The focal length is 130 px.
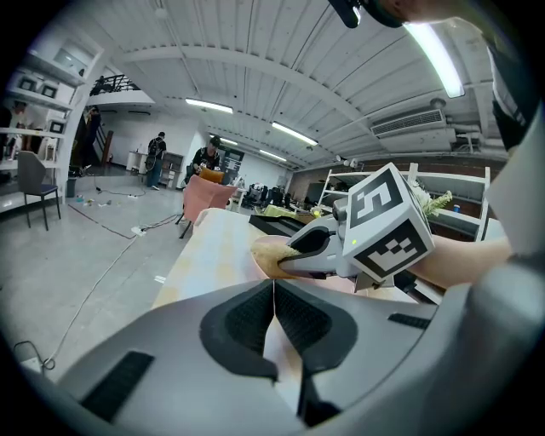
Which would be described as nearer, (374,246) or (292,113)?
(374,246)

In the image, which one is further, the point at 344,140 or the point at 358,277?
the point at 344,140

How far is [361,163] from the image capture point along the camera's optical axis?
7.138 feet

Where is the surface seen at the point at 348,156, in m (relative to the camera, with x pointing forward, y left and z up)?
(3.432, -2.389, 1.855)

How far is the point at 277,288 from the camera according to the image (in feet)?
0.32

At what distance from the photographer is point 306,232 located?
202 mm

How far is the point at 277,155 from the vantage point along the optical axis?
5061 millimetres

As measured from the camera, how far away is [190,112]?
3307mm

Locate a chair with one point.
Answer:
(32,174)

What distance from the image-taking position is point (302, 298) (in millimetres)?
70

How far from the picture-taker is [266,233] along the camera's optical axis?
1.469 feet

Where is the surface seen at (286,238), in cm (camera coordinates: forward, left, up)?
(36.7, -4.3, -6.7)

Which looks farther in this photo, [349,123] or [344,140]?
[344,140]

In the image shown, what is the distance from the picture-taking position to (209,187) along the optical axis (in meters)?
1.44

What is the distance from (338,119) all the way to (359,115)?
1.806 feet

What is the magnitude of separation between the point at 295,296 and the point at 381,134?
9.490 ft

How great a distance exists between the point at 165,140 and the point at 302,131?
4.69 m

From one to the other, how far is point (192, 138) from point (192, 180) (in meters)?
3.85
